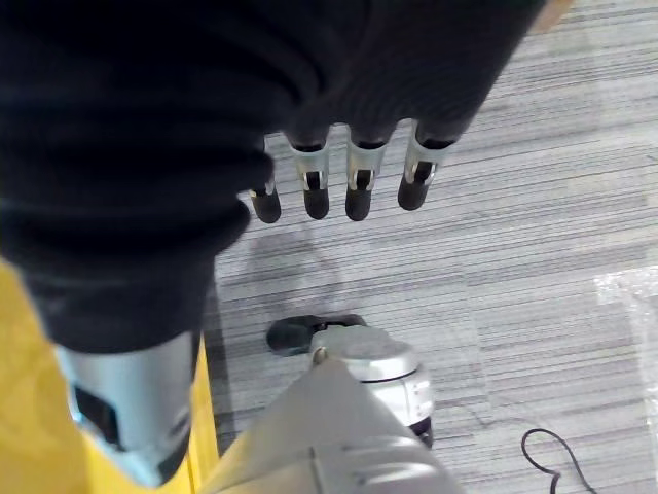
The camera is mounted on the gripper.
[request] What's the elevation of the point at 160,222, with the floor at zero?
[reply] 57.8 cm
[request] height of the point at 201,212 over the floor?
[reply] 57.5 cm
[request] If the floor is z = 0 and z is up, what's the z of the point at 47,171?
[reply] 59.0 cm
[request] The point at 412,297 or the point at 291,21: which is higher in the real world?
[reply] the point at 291,21
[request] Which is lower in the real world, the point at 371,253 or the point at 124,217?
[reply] the point at 371,253
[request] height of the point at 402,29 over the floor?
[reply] 57.4 cm
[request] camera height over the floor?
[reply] 62.9 cm
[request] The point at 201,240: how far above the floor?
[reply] 57.2 cm
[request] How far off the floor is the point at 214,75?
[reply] 58.5 cm
